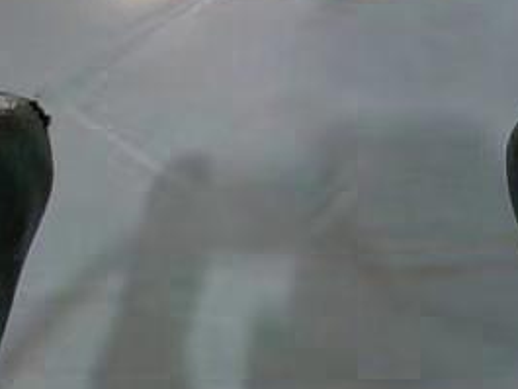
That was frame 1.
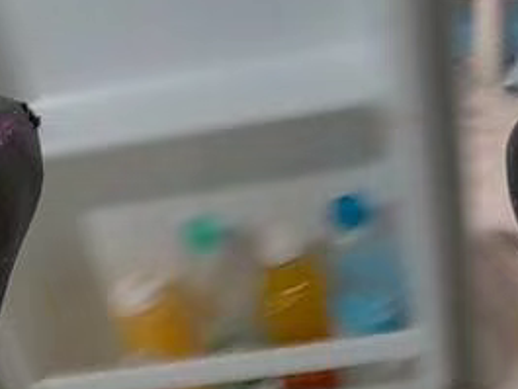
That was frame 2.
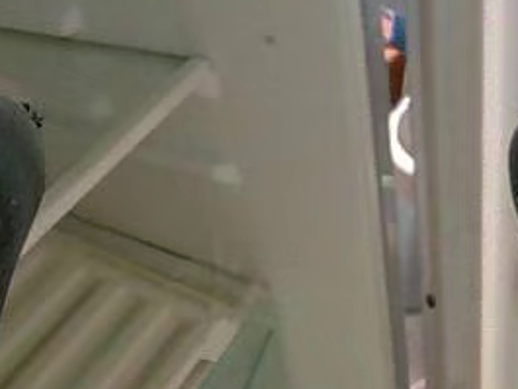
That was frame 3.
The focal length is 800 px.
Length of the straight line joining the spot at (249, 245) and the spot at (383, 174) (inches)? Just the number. 4.5
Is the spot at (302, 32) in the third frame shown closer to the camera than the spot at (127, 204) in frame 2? Yes
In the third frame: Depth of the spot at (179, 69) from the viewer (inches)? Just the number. 16.1
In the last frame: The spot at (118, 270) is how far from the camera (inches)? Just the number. 20.8
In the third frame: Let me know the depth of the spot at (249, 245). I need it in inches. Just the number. 19.2
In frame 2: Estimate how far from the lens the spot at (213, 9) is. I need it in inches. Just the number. 22.0
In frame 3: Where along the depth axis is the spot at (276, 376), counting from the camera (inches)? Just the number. 21.9
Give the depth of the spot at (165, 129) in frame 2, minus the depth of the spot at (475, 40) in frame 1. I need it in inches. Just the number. 10.1
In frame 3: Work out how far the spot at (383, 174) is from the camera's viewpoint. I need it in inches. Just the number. 16.1
